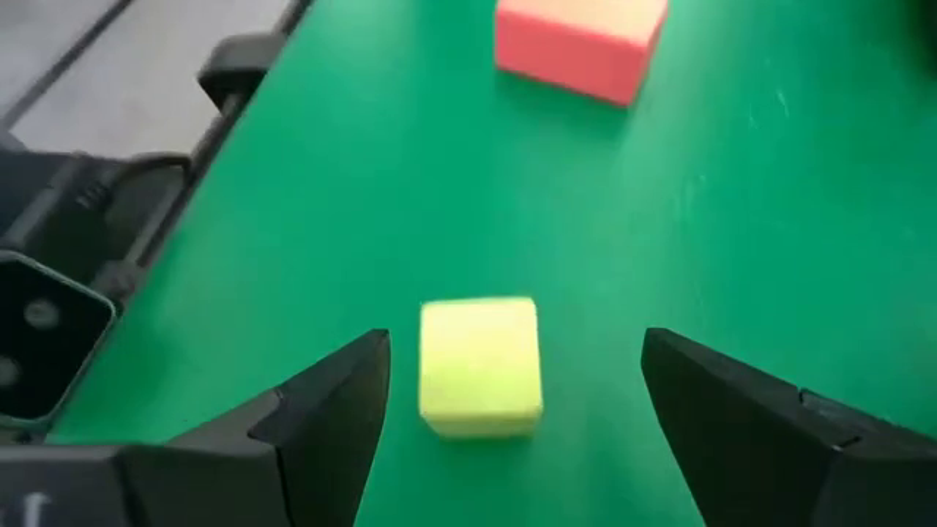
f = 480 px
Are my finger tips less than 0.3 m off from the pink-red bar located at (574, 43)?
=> Yep.
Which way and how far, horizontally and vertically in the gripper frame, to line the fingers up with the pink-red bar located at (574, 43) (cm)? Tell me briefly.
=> Move 3.0 cm right and 7.2 cm up.
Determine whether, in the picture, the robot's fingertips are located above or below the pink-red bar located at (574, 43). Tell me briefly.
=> The robot's fingertips appear below the pink-red bar located at (574, 43) in the picture.
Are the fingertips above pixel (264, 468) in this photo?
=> Yep.
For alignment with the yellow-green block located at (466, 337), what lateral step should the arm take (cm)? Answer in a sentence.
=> Measured sideways from the fingers, the position of the yellow-green block located at (466, 337) is 1.1 cm left.
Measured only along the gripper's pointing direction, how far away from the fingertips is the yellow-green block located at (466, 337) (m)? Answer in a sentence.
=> Along where the gripper points, the separation between its tips and the yellow-green block located at (466, 337) is 0.012 m.
